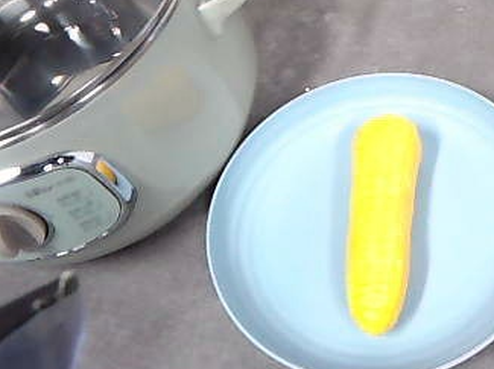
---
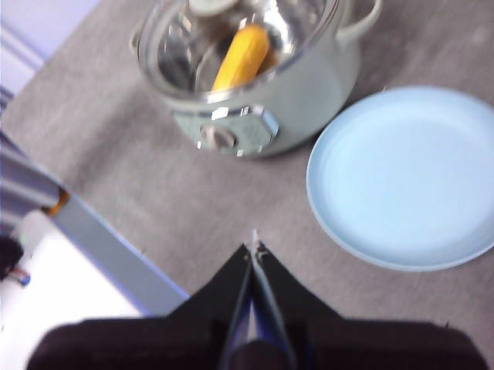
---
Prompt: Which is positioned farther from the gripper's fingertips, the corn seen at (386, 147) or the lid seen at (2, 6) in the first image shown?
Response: lid

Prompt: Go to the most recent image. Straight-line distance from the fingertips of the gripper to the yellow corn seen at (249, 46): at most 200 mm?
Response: No.

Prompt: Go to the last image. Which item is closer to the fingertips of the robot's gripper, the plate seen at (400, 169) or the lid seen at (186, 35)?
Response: plate

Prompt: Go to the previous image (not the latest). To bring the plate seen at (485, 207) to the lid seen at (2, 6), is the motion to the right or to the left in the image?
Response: left

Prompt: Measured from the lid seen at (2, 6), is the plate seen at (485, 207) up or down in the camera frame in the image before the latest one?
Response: down

